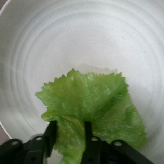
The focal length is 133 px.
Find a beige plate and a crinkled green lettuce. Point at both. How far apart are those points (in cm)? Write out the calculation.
Beige plate: at (70, 41), depth ≈ 14.1 cm
Crinkled green lettuce: at (94, 99), depth ≈ 13.3 cm
Offset across the image ≈ 6.6 cm
Depth offset = 14.1 - 13.3 = 0.8 cm
Straight-line distance = sqrt(offset across the image^2 + depth offset^2) = sqrt(6.6^2 + 0.8^2) = 6.6 cm
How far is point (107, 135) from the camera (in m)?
0.138
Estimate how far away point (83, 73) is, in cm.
14.9
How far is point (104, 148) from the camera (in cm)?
11.1
